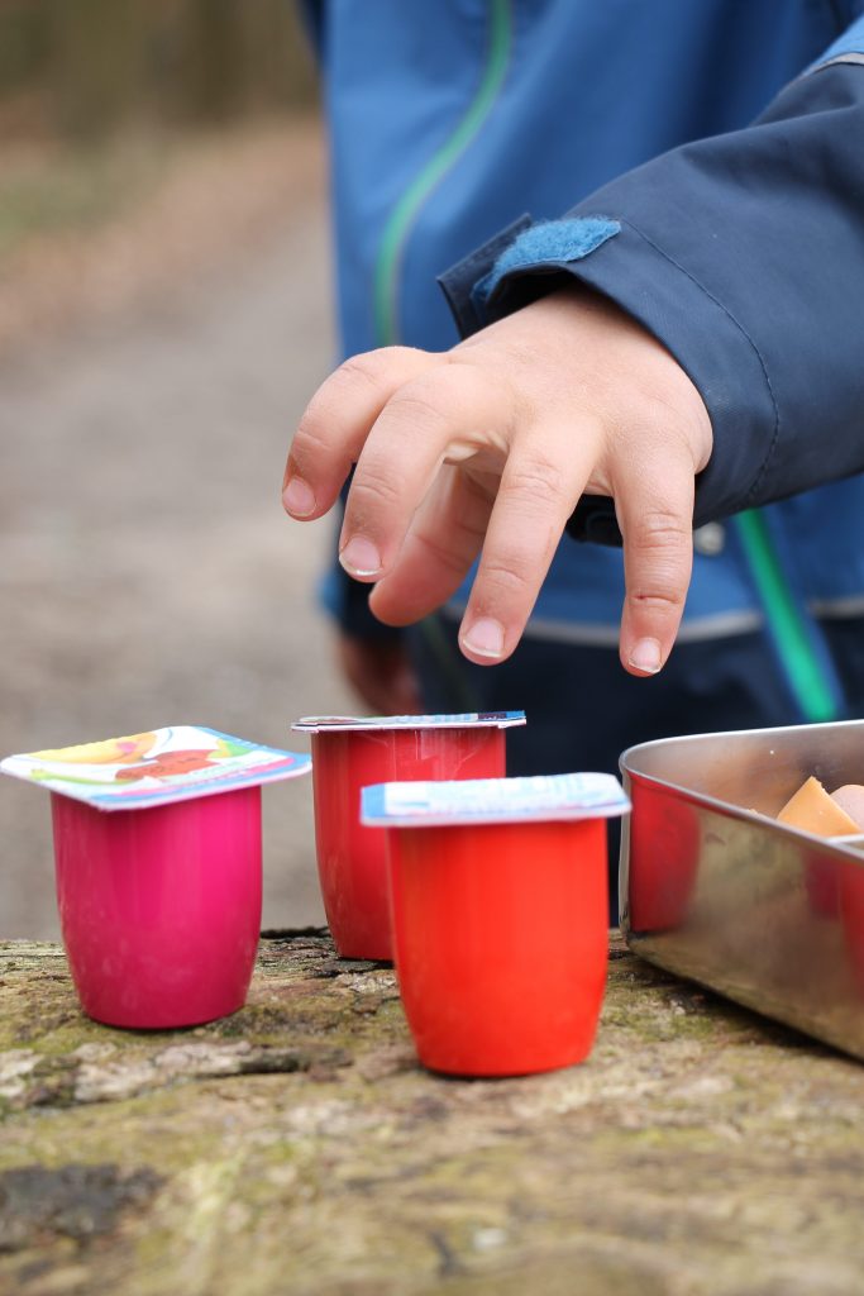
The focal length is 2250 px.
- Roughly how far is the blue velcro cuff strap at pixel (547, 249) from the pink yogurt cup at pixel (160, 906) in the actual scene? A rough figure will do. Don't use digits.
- Twenty-two centimetres.
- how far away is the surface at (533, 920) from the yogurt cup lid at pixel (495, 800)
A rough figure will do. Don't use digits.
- Three centimetres.
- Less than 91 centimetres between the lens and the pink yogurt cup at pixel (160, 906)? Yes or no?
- Yes.
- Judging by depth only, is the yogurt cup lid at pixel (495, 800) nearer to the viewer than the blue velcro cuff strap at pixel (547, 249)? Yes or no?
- Yes.
